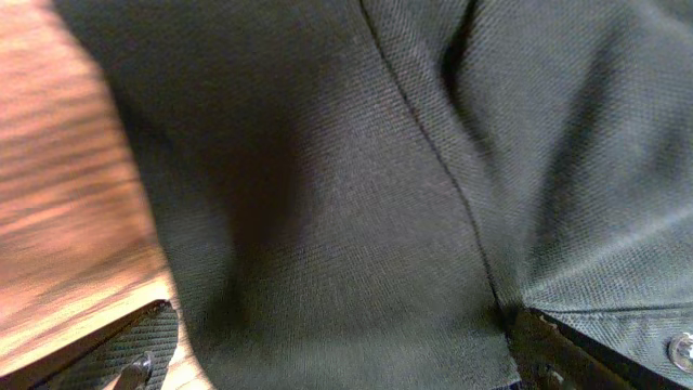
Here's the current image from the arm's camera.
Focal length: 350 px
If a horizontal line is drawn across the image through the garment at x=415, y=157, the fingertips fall below it.
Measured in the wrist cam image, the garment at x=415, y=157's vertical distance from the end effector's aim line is 3.7 cm up.
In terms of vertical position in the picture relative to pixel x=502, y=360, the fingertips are further up.
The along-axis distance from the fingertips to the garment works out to 2.6 cm.
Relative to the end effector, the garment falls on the right.
